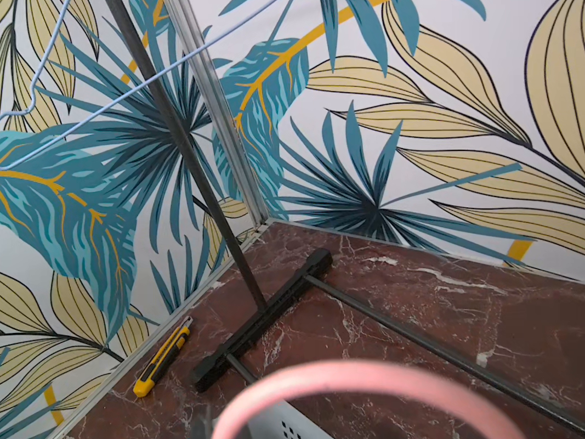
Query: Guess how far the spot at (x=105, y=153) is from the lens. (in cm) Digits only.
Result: 62.9
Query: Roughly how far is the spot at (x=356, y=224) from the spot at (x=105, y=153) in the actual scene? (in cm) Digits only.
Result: 49.7
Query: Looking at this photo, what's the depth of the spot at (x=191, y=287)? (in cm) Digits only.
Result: 82.3
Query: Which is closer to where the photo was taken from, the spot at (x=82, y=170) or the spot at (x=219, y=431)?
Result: spot at (x=219, y=431)
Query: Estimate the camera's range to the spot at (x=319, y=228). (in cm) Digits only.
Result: 84.0
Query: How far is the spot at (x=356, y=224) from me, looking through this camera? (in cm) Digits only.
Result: 76.7
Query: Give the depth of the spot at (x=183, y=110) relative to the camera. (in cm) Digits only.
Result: 74.8
